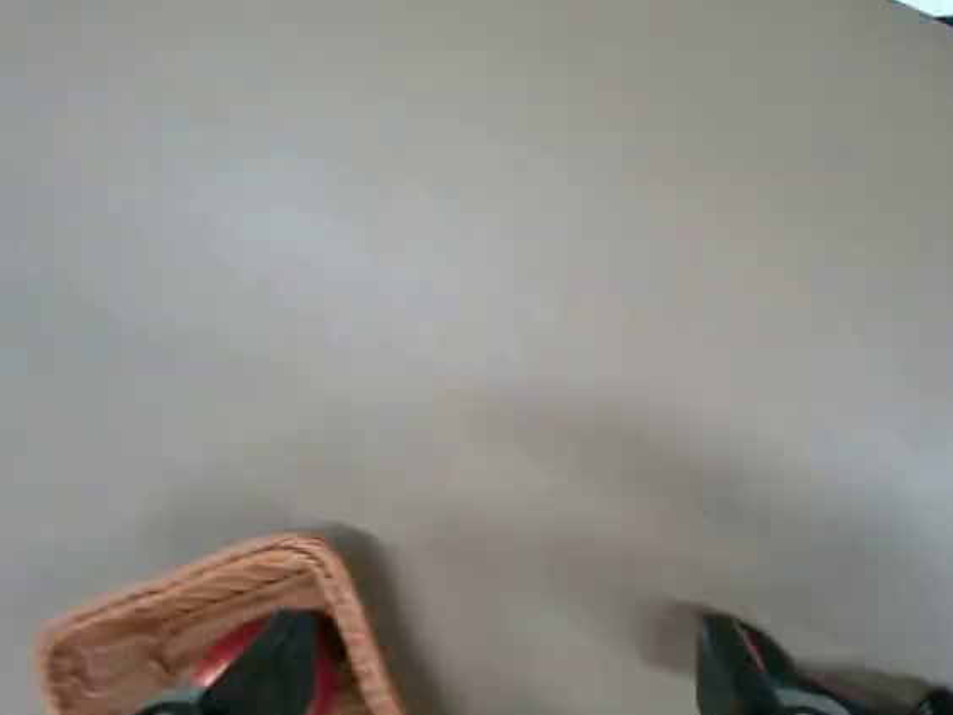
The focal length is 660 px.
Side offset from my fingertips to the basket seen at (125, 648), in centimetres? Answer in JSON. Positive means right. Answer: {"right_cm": -26.4}
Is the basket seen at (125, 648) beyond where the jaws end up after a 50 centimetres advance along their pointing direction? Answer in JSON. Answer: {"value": false}
